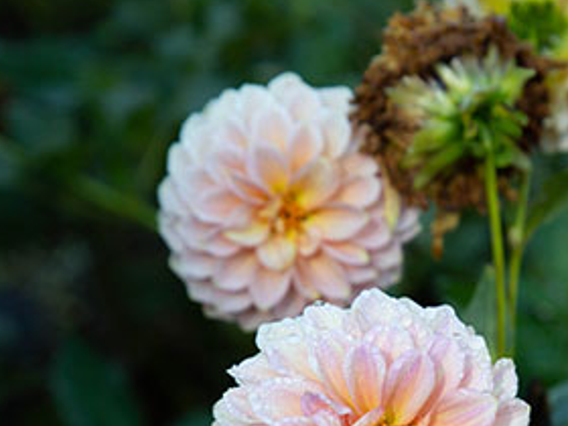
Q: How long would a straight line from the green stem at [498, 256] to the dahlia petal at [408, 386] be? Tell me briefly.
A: The distance is about 82 mm.
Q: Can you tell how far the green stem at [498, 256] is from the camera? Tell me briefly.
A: Close to 613 mm.
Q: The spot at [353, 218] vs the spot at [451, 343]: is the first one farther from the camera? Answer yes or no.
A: yes
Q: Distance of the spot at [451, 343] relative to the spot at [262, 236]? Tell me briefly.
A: Best guess: 133 mm.
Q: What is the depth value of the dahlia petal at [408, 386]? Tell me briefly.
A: 549 mm, roughly.
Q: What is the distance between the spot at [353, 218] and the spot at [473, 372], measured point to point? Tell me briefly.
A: Around 128 mm, point to point.
